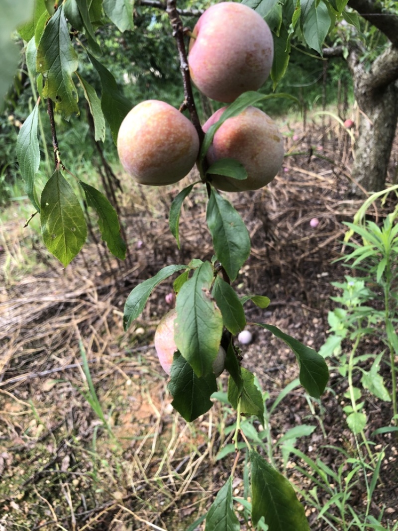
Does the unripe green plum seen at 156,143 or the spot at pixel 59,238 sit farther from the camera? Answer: The spot at pixel 59,238
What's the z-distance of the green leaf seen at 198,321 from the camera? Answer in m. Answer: 0.341 m
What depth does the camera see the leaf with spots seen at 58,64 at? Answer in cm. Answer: 36.4 cm
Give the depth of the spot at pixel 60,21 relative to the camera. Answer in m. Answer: 0.357 m
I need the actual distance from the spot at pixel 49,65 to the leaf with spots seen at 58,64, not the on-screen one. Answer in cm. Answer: 0.8 cm
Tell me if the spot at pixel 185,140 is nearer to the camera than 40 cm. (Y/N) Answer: Y
